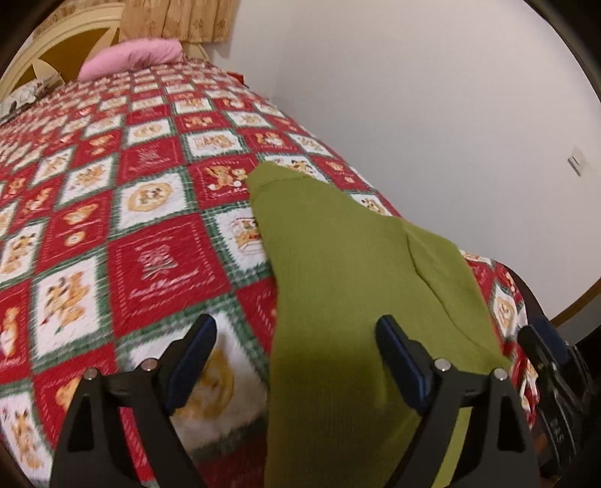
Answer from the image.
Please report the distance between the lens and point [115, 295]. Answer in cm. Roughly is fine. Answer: 12cm
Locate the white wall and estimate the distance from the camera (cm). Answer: [413, 112], 89cm
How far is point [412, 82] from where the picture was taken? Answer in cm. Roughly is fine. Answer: 80cm
